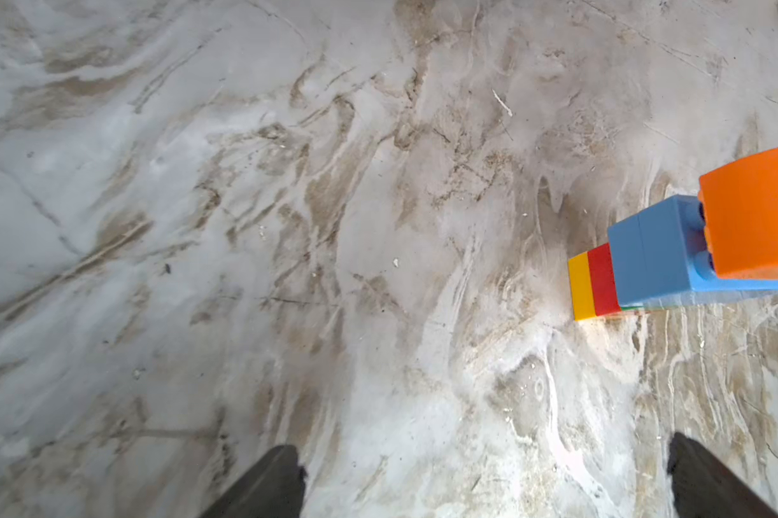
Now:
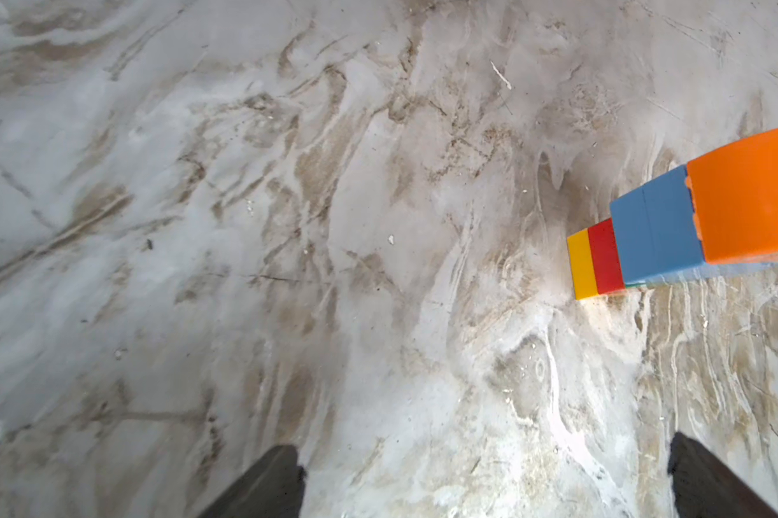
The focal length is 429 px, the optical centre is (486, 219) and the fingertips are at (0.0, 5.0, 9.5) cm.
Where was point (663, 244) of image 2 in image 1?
[659, 265]
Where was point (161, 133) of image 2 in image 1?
[180, 162]
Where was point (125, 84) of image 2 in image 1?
[147, 117]
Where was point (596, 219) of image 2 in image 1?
[594, 241]
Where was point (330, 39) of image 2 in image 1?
[340, 70]
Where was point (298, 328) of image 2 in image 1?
[306, 348]
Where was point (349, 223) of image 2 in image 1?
[356, 247]
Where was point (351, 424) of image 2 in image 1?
[356, 442]
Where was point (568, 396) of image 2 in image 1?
[567, 415]
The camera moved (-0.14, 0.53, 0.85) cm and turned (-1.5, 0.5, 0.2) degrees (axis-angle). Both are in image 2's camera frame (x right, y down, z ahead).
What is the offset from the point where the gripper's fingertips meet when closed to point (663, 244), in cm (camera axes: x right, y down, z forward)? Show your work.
Match in image 1: (659, 265)
Lens distortion: small, but non-square pixels can throw off triangulation
Depth ≈ 14.9 cm
Right of the camera = (x − centre x) × depth / focal length = (663 − 486) × 14.9 / 429 = 6.1 cm
Down from the camera = (y − centre y) × depth / focal length = (244 − 219) × 14.9 / 429 = 0.9 cm
Offset = (right, down, depth) − fingertips = (6.1, 0.9, 14.9) − (0.0, 5.0, 9.5) = (6.1, -4.1, 5.4) cm
Between the fingers? no
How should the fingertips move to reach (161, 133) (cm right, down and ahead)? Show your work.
Match in image 1: (180, 162)
Lens distortion: small, but non-square pixels can throw off triangulation
Depth ≈ 17.3 cm
Right of the camera ≈ -13.1 cm
Down from the camera ≈ -3.3 cm
Offset = (right, down, depth) − fingertips = (-13.1, -3.3, 17.3) − (0.0, 5.0, 9.5) = (-13.1, -8.3, 7.8) cm
Between the fingers? no
